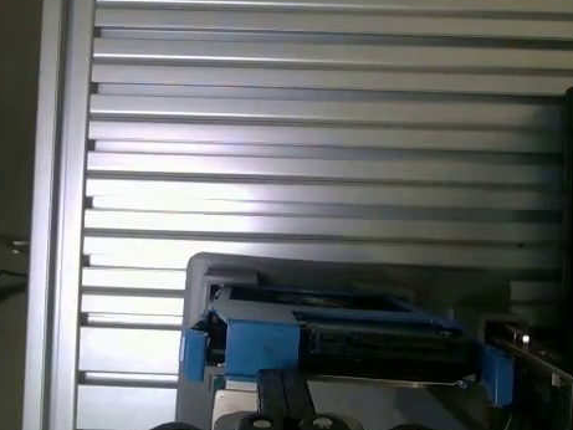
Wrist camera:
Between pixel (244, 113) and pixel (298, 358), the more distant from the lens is pixel (244, 113).
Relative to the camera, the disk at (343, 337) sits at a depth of 181 millimeters.
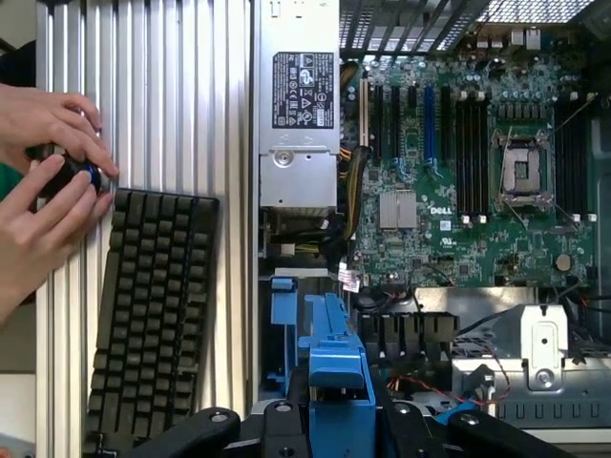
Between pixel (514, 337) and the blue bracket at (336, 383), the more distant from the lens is pixel (514, 337).
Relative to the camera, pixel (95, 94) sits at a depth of 480 millimeters.
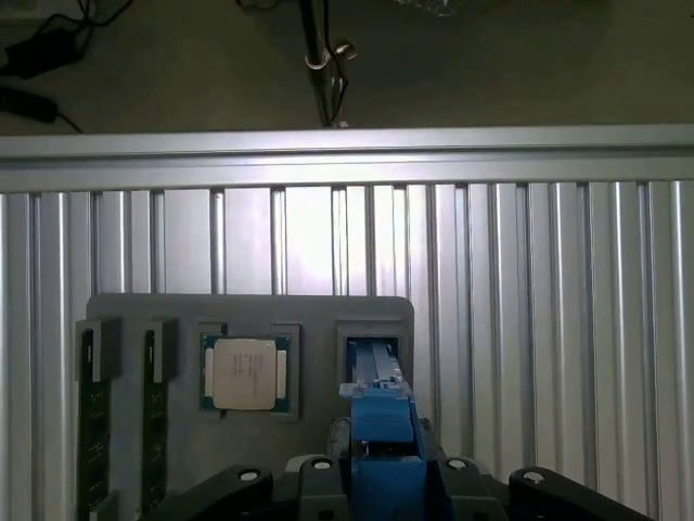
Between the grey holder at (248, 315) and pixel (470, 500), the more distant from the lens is the grey holder at (248, 315).
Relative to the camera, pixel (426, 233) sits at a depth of 273 millimeters.
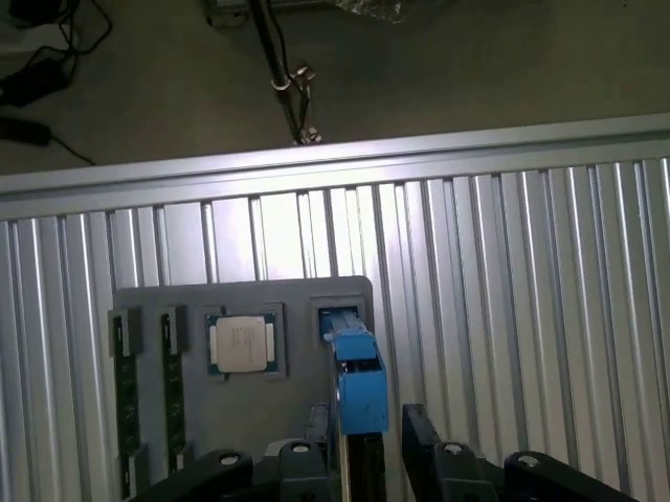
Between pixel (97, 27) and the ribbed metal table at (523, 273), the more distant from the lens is pixel (97, 27).
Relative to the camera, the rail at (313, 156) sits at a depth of 335 millimeters.
